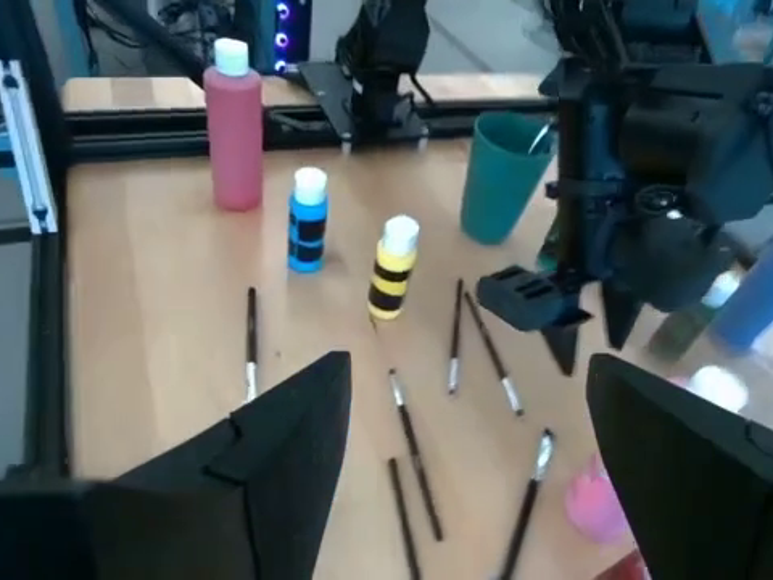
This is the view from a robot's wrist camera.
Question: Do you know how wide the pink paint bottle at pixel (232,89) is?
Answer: 47 mm

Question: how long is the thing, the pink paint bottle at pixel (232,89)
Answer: 162 mm

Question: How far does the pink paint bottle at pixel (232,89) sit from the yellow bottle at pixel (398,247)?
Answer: 204 mm

